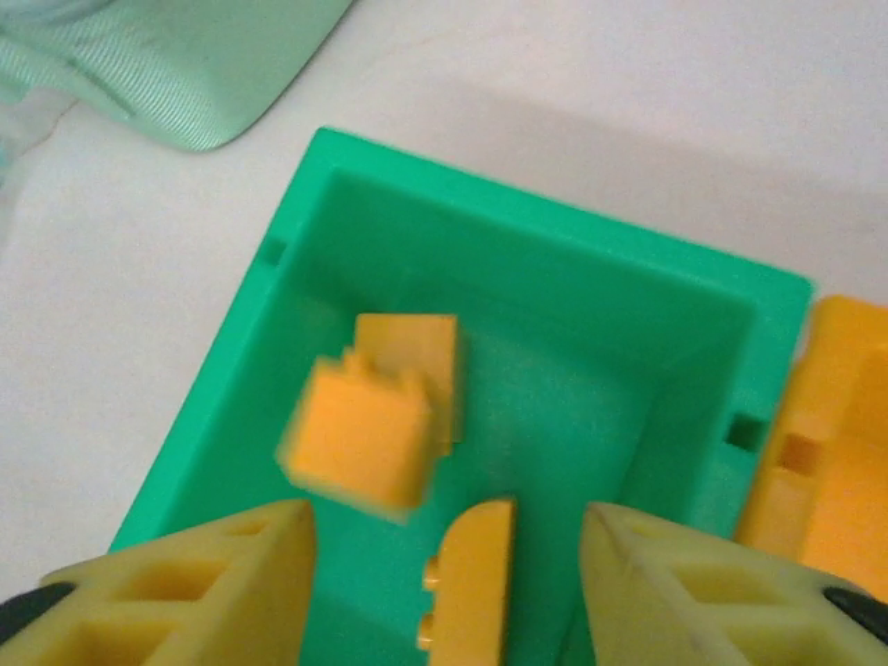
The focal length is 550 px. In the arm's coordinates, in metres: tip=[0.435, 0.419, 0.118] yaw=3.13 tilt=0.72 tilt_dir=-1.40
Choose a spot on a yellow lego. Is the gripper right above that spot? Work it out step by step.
Yellow lego: pixel (466, 576)
Going straight down, the gripper lands at: (482, 504)
Error right in the image ≈ -0.005 m
Error up in the image ≈ -0.019 m
Image right, in the arm's axes = (cos(yaw), sin(yaw)) = (cos(3.13), sin(3.13)) = (-1.000, 0.012)
Image up, in the arm's axes = (-sin(yaw), cos(yaw)) = (-0.012, -1.000)
Move = error right × image right + error up × image up = -0.005 × (-1.000, 0.012) + (-0.019) × (-0.012, -1.000) = (0.005, 0.019) m
New position = tip + move = (0.435, 0.419) + (0.005, 0.019) = (0.440, 0.438) m
Distance to move = √(0.005² + 0.019²) = 0.01965 m
Lined up (within 0.02 m)? 0.01965 < 0.02, so yes
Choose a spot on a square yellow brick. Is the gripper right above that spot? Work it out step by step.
Square yellow brick: pixel (358, 444)
Going straight down, the gripper lands at: (482, 504)
Error right in the image ≈ -0.030 m
Error up in the image ≈ 0.016 m
Image right, in the arm's axes = (cos(yaw), sin(yaw)) = (cos(3.13), sin(3.13)) = (-1.000, 0.012)
Image up, in the arm's axes = (-sin(yaw), cos(yaw)) = (-0.012, -1.000)
Move = error right × image right + error up × image up = -0.030 × (-1.000, 0.012) + 0.016 × (-0.012, -1.000) = (0.030, -0.016) m
New position = tip + move = (0.435, 0.419) + (0.030, -0.016) = (0.465, 0.403) m
Distance to move = √(0.030² + (-0.016)²) = 0.034 m
Lined up (within 0.02 m)? 0.034 ≥ 0.02, so no
